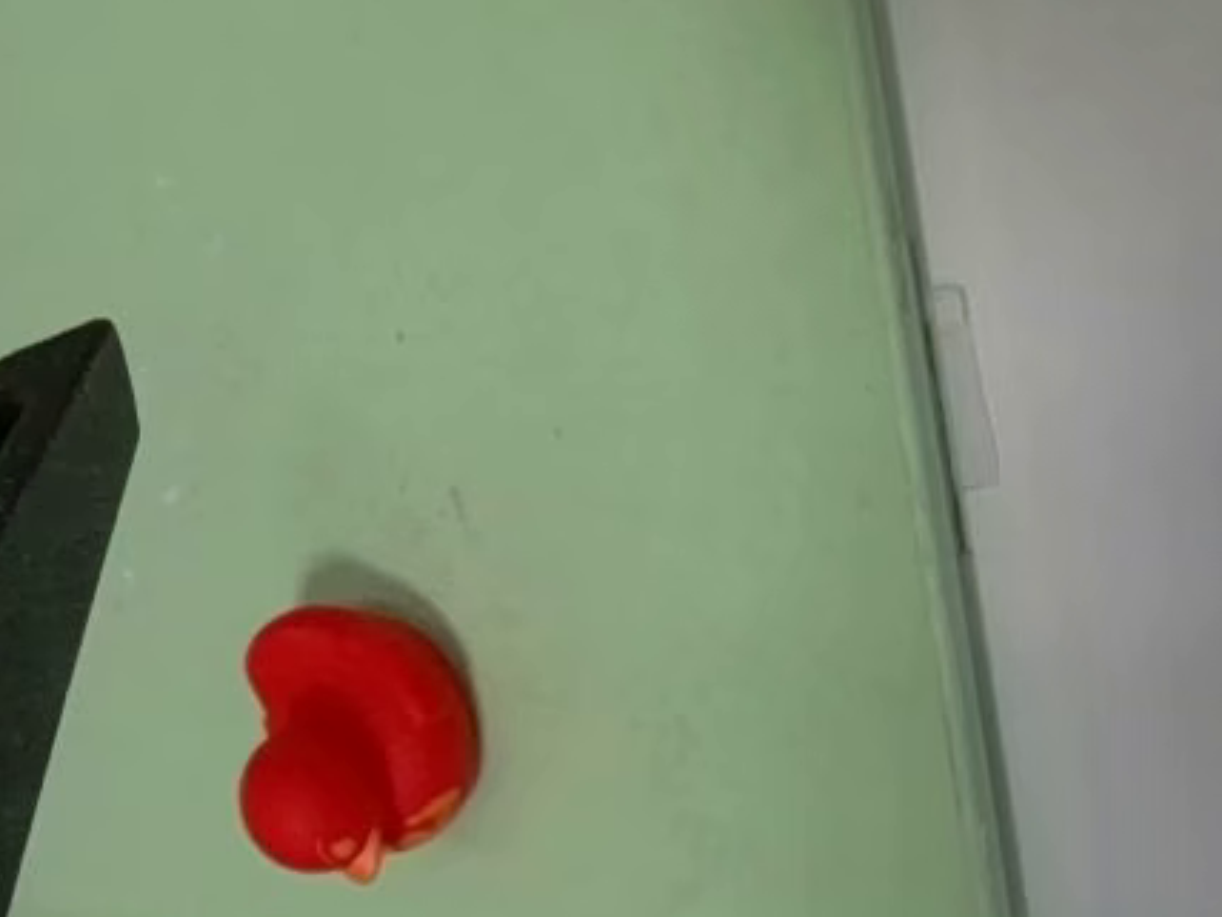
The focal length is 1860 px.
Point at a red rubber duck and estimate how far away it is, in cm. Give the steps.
Location: (361, 772)
Endpoints: (355, 878), (366, 612)
Span in the image = √((366 − 355)² + (878 − 612)²) = 266 px
Actual span ≈ 4.8 cm
Depth = focal length × actual span / span in the image = 1860 × 4.8 / 266 = 33.6 cm
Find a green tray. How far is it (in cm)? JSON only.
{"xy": [324, 52], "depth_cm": 34.7}
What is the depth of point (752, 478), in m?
0.303
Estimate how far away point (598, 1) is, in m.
0.305
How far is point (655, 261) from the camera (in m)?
0.307
